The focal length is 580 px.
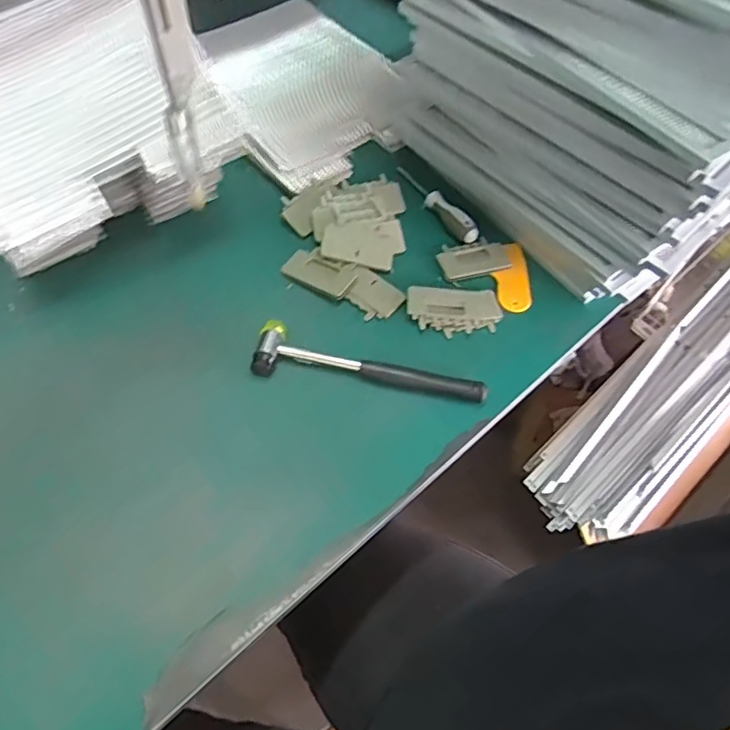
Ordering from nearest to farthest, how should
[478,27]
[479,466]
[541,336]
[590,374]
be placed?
[478,27]
[541,336]
[590,374]
[479,466]

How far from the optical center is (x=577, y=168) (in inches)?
22.57

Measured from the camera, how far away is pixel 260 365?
1.957ft

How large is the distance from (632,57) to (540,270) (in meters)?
0.282

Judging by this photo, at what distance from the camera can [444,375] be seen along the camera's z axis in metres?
0.633

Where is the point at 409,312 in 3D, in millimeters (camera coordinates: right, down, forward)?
(50, -59, 655)

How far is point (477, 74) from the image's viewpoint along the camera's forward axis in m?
0.574

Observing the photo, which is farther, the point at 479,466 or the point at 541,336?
the point at 479,466

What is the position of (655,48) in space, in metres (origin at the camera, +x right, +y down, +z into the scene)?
(0.222, -0.242, 0.444)

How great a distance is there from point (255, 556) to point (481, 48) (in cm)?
60.5

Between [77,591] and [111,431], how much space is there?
0.183m

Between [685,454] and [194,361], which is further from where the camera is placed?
[685,454]

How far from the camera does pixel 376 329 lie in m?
0.658

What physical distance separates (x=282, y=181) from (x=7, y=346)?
37.6 cm

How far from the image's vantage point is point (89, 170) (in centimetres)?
55.1

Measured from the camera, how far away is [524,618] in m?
0.310

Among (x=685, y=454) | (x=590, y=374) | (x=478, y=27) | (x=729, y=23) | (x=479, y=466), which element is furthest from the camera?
(x=479, y=466)

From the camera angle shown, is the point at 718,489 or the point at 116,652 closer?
the point at 116,652

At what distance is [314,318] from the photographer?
0.673m

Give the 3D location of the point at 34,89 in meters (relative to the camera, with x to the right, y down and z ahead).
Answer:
(-0.341, -0.283, 0.593)

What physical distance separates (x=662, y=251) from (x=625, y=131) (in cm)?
13.2

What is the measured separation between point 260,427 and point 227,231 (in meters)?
0.245

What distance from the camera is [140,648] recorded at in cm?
65.9
